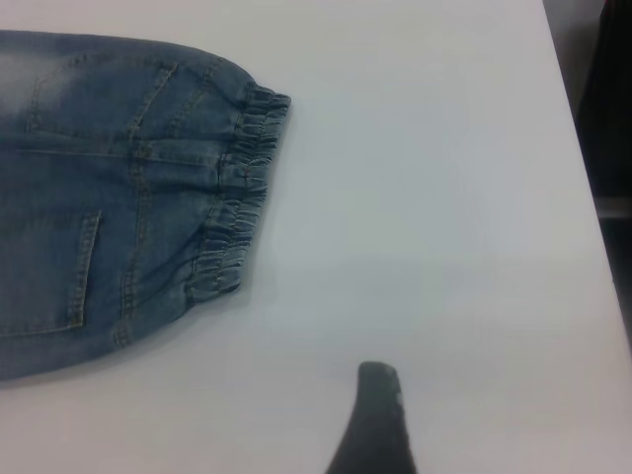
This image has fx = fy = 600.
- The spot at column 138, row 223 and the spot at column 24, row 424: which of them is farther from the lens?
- The spot at column 138, row 223.
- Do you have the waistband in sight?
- Yes
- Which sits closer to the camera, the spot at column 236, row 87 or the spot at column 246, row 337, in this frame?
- The spot at column 246, row 337, it seems.
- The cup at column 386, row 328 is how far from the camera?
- I don't see any cup in this image.
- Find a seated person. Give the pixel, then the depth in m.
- I can't find the seated person in this picture.
